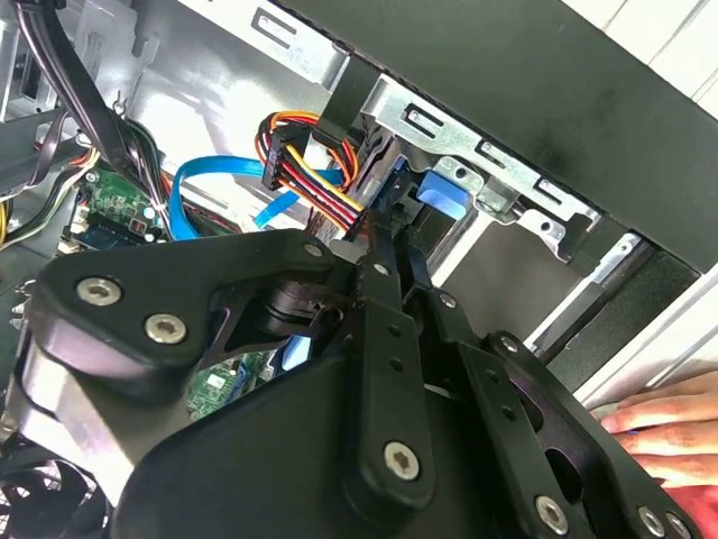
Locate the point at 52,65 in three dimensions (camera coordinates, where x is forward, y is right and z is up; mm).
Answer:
(160, -111, 73)

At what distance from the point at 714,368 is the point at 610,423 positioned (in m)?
0.104

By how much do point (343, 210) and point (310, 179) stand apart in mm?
16

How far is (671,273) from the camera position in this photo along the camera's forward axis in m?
0.143

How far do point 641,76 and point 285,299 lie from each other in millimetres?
110

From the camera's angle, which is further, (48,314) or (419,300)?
(419,300)

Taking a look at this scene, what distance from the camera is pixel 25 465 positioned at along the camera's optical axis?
33.4 centimetres

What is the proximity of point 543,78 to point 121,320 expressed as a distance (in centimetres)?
11.5

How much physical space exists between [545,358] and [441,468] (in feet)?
0.336

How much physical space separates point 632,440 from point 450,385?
0.355 m

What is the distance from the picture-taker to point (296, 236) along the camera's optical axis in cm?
11.6

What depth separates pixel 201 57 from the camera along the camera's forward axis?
0.905 feet

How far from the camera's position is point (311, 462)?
0.218ft

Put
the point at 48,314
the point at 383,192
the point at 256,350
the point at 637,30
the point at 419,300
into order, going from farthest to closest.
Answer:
the point at 637,30, the point at 383,192, the point at 419,300, the point at 256,350, the point at 48,314

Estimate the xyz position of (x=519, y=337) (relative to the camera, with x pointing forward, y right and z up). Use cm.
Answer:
(17.3, 6.4, -2.8)

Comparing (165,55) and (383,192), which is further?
(165,55)

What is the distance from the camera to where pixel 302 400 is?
0.076 meters

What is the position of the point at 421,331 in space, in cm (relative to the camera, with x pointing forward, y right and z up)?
(12.6, 1.8, -1.9)

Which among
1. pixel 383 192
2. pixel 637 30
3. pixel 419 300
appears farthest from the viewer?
pixel 637 30

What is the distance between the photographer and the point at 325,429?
0.073 m

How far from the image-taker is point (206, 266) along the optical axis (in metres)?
0.090

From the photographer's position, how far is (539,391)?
0.357ft

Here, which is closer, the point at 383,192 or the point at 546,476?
the point at 546,476
